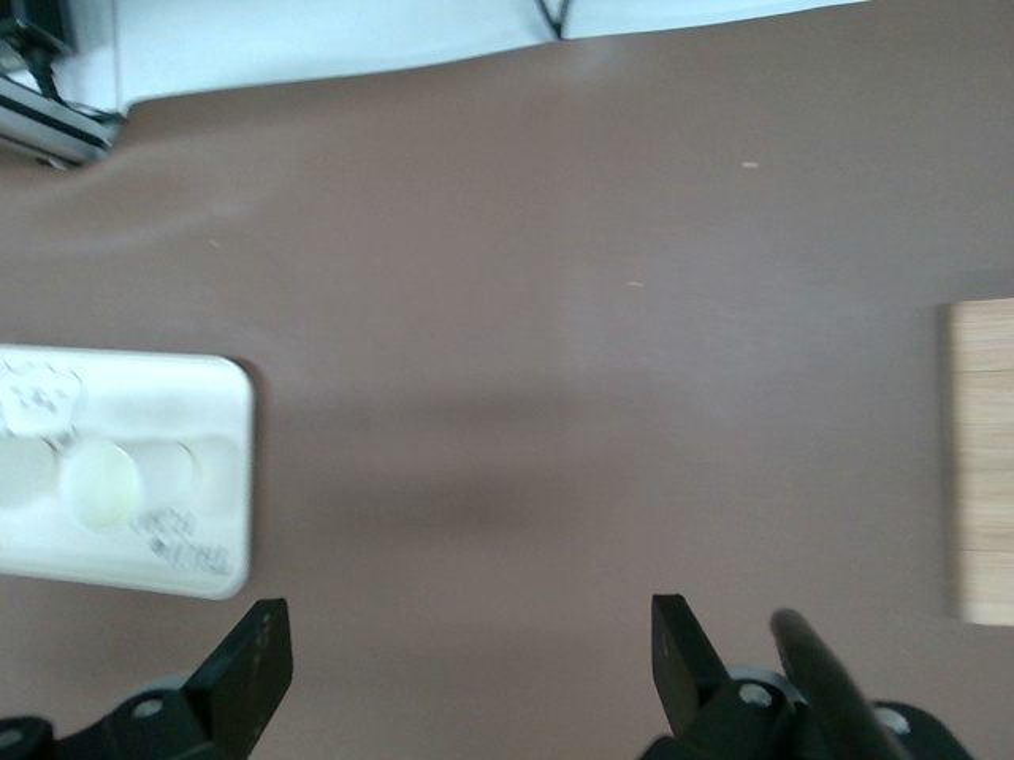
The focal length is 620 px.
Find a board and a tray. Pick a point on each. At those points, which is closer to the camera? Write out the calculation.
Board: pixel (981, 458), depth ≈ 44.3 cm
Tray: pixel (190, 556), depth ≈ 57.1 cm
Compare the depths: 44.3 < 57.1
Closer to the camera: board
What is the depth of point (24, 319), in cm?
60.2
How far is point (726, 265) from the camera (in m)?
0.485
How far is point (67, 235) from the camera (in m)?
0.591
